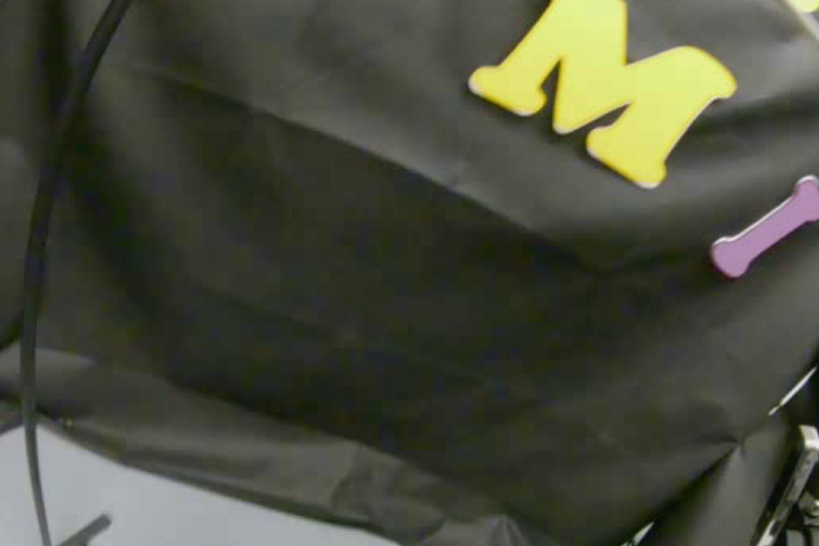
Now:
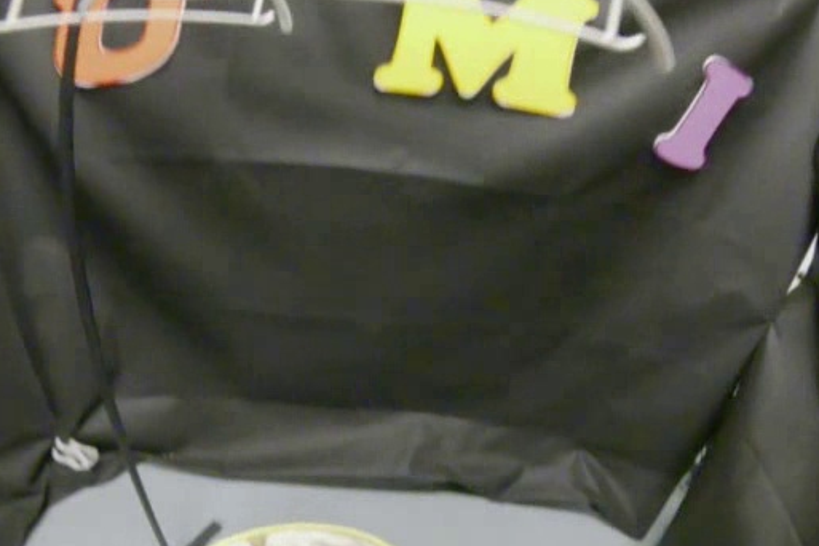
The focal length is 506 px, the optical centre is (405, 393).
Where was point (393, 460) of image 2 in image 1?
[314, 486]
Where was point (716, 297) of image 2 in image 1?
[698, 402]
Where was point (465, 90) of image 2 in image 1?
[561, 124]
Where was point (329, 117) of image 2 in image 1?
[401, 101]
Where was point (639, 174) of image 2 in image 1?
[682, 268]
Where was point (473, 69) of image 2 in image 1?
[580, 105]
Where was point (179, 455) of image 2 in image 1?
[77, 425]
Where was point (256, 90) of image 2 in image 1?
[334, 41]
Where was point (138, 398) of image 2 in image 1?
[50, 350]
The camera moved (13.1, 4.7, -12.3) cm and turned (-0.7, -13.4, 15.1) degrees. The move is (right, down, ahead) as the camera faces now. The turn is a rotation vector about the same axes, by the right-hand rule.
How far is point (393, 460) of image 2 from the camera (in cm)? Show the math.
Match in image 1: (314, 486)
Lens distortion: too large to triangulate
Estimated depth ≈ 122.7 cm
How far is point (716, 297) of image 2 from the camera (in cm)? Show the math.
Match in image 1: (698, 402)
Lens distortion: too large to triangulate
Estimated depth ≈ 82.9 cm
